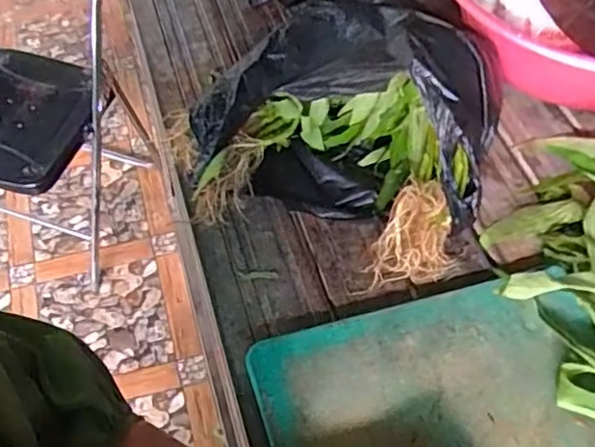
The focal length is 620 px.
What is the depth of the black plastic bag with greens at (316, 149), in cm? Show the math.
Opposite edges: (170, 130), (497, 130)
True size ≈ 30.3 cm
Size in the image = 497 − 170 = 327 px
Depth = focal length × true size ÷ size in the image = 620 × 30.3 ÷ 327 = 57.4 cm
